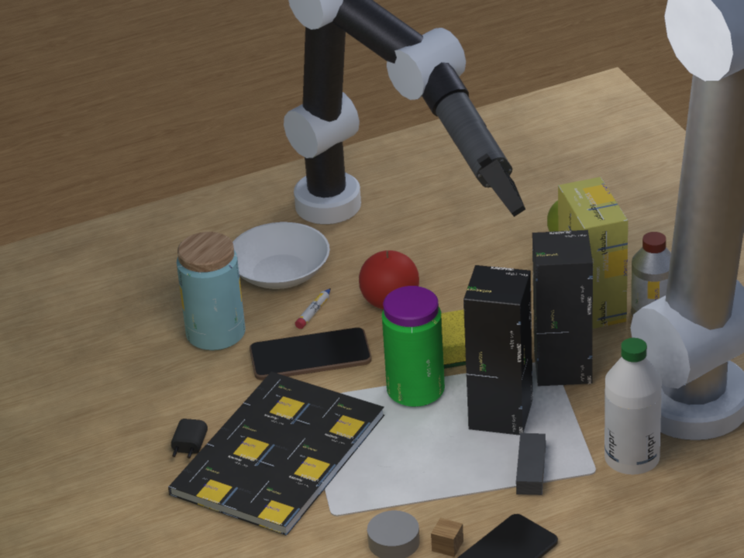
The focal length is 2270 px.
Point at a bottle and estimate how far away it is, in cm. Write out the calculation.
Pixel: (632, 411)
Opposite edges: (604, 405), (660, 406)
Apparent size = √((660 − 604)² + (406 − 405)²) = 56 px
Real size ≈ 6.5 cm
Depth = focal length × real size / apparent size = 2270 × 6.5 / 56 = 263.5 cm
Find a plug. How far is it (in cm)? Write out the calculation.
Pixel: (188, 436)
Opposite edges: (183, 452), (195, 419)
Apparent size = √((195 − 183)² + (452 − 419)²) = 35 px
Real size ≈ 4.5 cm
Depth = focal length × real size / apparent size = 2270 × 4.5 / 35 = 291.9 cm
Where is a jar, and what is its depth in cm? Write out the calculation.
Pixel: (210, 291)
Opposite edges: (203, 232), (217, 349)
Apparent size = √((217 − 203)² + (349 − 232)²) = 118 px
Real size ≈ 15.5 cm
Depth = focal length × real size / apparent size = 2270 × 15.5 / 118 = 298.2 cm
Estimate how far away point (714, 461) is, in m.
2.727
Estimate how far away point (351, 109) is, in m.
3.105
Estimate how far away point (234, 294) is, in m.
2.914
